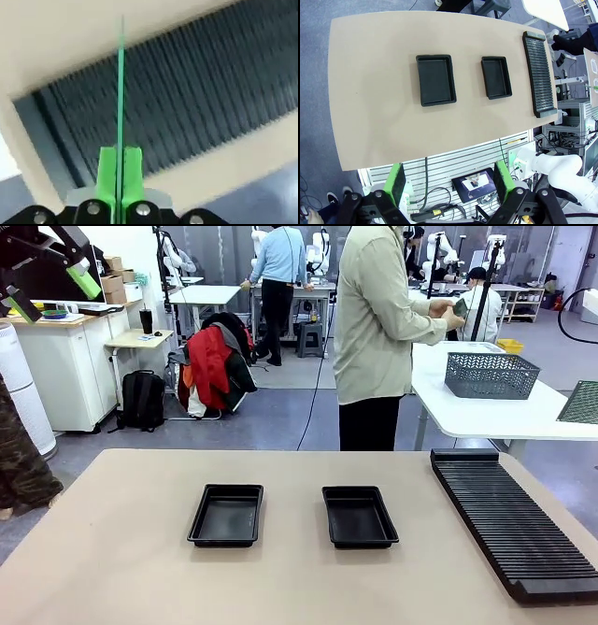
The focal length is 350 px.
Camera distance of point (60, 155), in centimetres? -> The camera is 44.8 cm from point (60, 155).
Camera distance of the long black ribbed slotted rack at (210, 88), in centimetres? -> The camera is 47.0 cm from the long black ribbed slotted rack at (210, 88).
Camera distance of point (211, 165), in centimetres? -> The camera is 51.5 cm from point (211, 165).
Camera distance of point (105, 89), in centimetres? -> The camera is 45.6 cm from point (105, 89).
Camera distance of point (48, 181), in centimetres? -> The camera is 50.0 cm from point (48, 181).
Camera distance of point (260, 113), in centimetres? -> The camera is 48.6 cm from point (260, 113).
